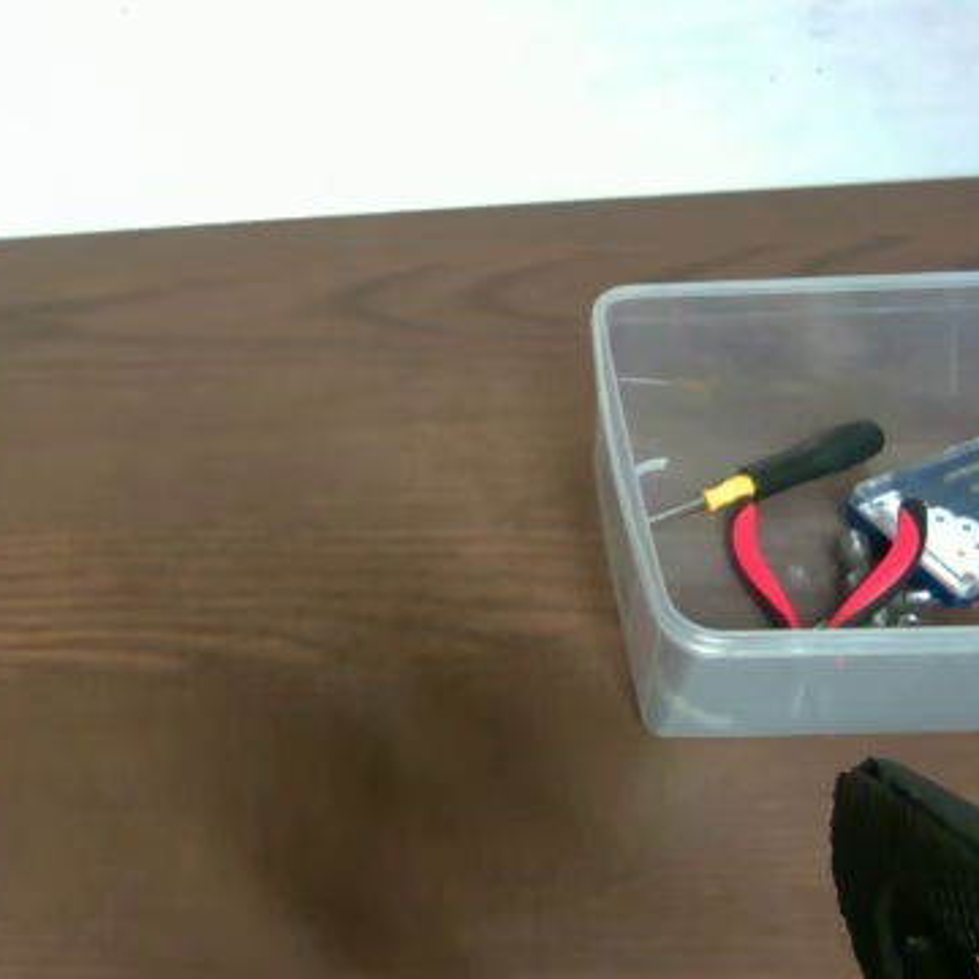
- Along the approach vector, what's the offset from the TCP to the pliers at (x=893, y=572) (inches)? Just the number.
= 9.7
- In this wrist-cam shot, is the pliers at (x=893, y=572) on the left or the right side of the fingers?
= right
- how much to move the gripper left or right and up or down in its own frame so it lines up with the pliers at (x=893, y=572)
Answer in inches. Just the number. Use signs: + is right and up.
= 8.1, -4.8
